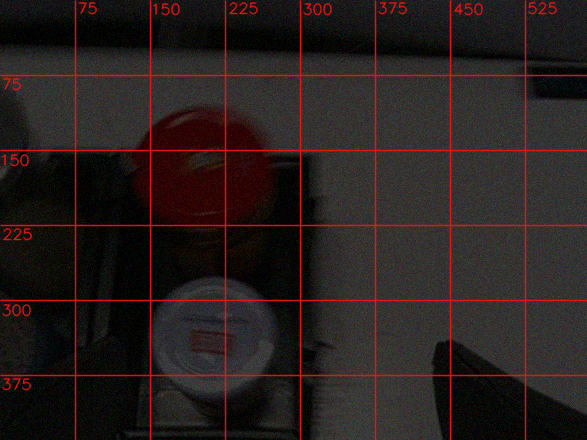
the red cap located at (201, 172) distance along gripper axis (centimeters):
12.2
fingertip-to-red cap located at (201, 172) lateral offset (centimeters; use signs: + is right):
-4.0
